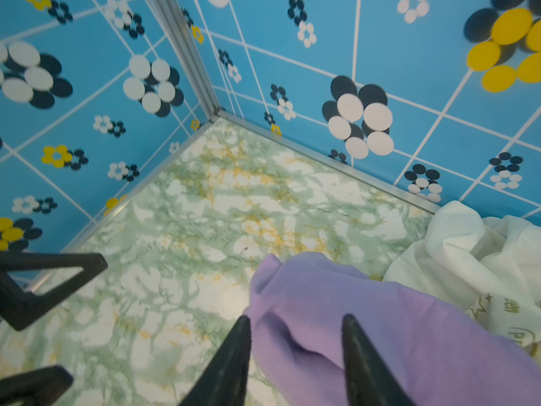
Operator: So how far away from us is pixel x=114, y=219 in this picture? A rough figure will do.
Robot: 57cm.
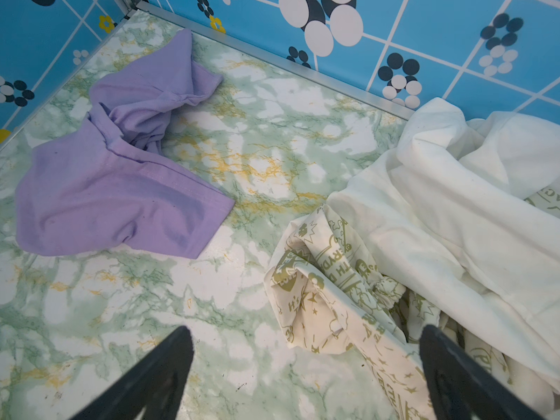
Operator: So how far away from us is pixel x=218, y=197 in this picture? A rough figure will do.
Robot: 36cm.
